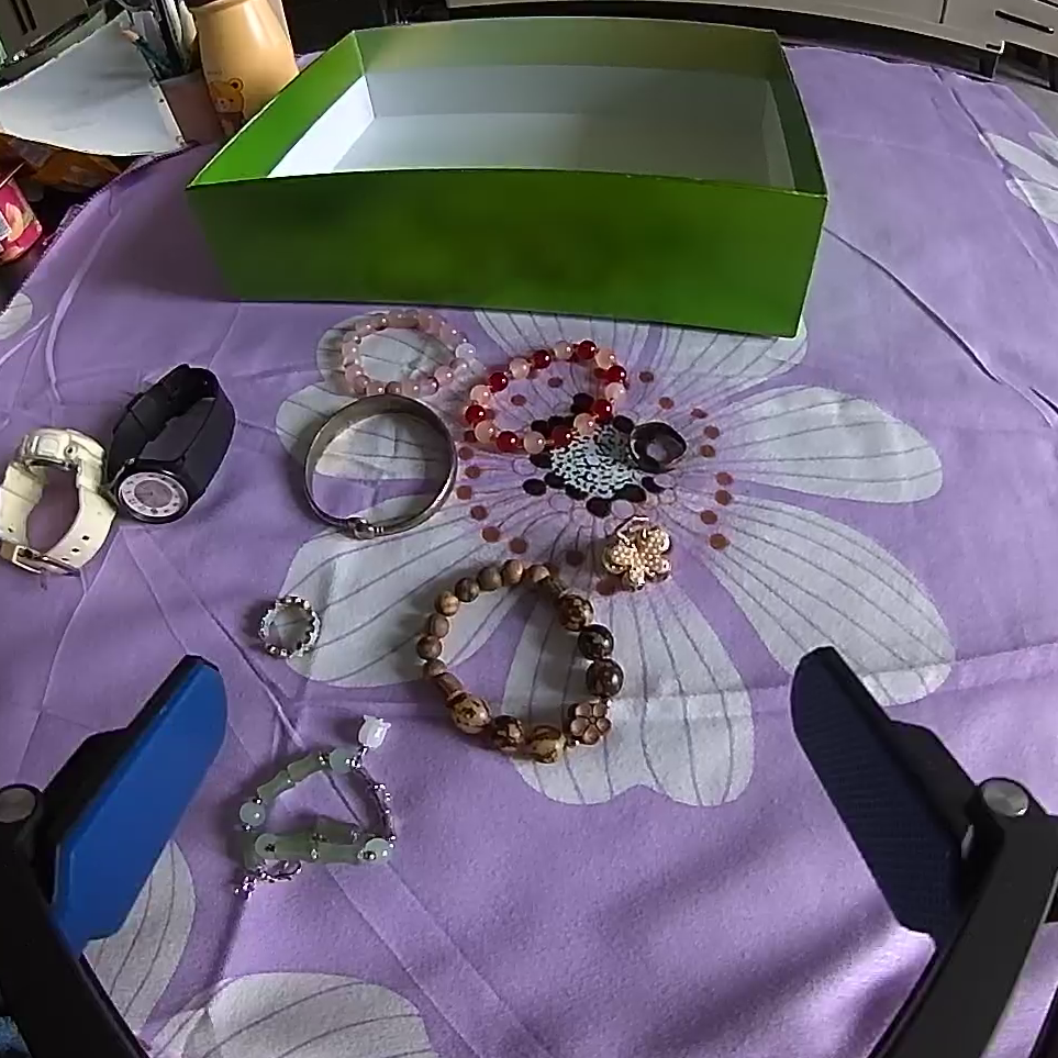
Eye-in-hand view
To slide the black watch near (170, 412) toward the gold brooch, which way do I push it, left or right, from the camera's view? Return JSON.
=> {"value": "right"}
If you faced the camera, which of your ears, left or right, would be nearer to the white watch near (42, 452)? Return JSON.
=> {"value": "right"}
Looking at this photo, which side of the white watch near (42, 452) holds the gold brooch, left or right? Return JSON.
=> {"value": "right"}
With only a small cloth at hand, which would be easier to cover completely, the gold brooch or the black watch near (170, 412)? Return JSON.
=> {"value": "the gold brooch"}
